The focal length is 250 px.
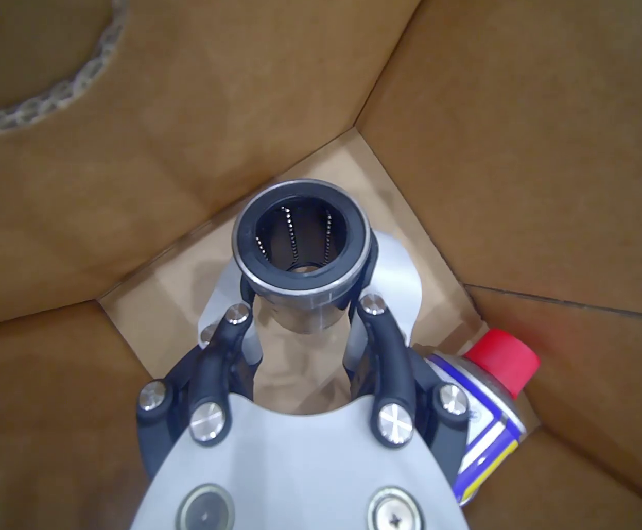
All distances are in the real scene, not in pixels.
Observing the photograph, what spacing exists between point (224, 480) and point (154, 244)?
5.30 inches

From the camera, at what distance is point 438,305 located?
189 millimetres

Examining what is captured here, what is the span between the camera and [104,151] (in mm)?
62

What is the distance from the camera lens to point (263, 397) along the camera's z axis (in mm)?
173

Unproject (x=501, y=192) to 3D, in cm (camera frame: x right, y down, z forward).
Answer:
(7.9, -3.2, 10.6)

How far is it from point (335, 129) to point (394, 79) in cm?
4.8

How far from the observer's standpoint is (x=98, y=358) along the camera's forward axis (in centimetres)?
13.7

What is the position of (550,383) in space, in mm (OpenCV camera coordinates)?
(147, 76, 154)

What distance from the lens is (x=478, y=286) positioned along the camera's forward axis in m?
0.17

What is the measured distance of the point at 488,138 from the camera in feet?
0.31

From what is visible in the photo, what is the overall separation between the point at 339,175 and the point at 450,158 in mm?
77

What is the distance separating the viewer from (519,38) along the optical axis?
6.3 centimetres

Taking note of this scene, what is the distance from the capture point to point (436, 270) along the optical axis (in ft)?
0.61

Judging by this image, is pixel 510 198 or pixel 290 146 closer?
pixel 510 198

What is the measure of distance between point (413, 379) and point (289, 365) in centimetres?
12.2

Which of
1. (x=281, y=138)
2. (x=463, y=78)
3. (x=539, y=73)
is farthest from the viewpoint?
(x=281, y=138)

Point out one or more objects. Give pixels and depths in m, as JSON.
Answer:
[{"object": "linear bearing", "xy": [302, 234], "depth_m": 0.118}]

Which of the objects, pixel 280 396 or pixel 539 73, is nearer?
pixel 539 73
